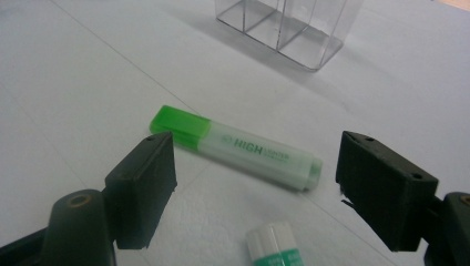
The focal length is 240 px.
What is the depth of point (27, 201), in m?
0.156
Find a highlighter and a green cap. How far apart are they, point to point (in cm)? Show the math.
Highlighter: at (275, 161), depth ~ 15.5 cm
Green cap: at (188, 125), depth ~ 16.9 cm
Offset across the image ~ 6.3 cm
Depth offset = 16.9 - 15.5 = 1.4 cm
Straight-line distance = sqrt(offset across the image**2 + depth offset**2) = sqrt(6.3**2 + 1.4**2) = 6.5 cm
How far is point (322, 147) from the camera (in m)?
0.176
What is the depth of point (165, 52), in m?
0.232
